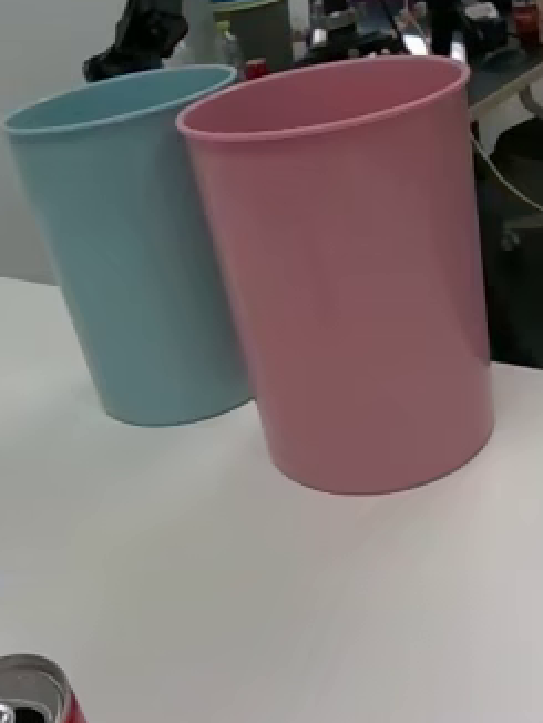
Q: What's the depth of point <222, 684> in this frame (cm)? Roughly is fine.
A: 42 cm.
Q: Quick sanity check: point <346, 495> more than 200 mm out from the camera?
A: Yes.
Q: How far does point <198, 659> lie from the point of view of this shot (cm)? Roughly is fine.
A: 43 cm.
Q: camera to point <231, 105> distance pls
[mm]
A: 529 mm.
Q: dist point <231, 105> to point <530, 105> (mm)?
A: 1999 mm.
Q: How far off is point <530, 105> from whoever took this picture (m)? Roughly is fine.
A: 2.31 m.
